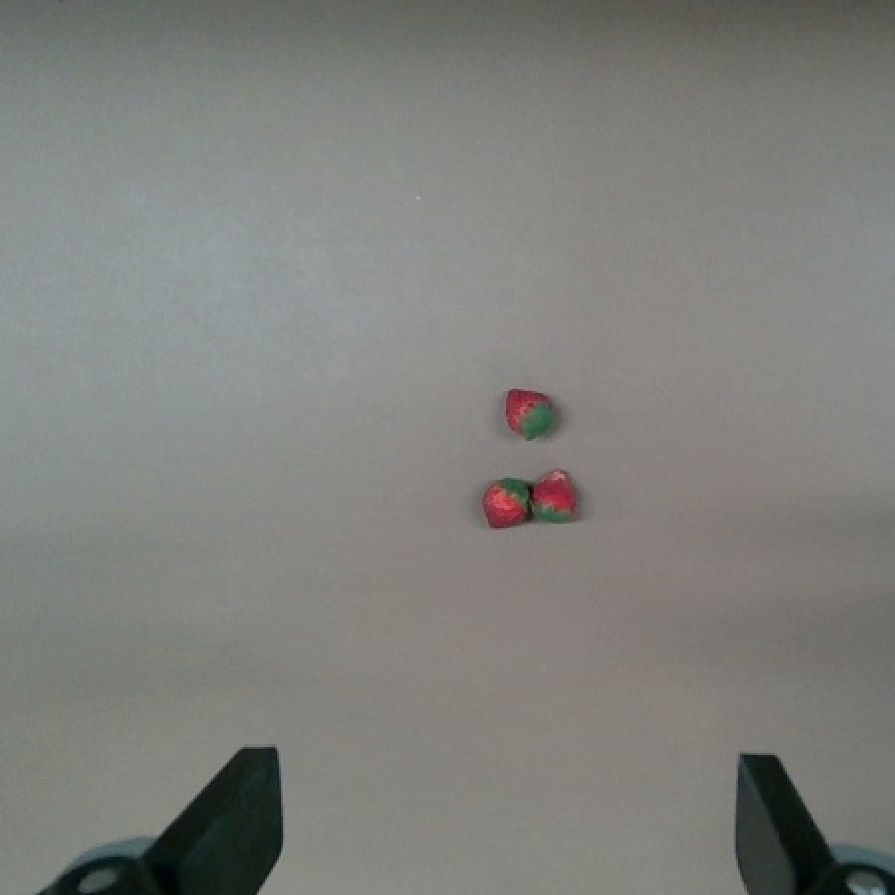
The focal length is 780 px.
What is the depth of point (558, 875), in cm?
60.1
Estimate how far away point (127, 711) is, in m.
0.589
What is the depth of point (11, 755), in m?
0.596
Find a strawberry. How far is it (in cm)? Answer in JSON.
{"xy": [554, 500], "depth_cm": 53.2}
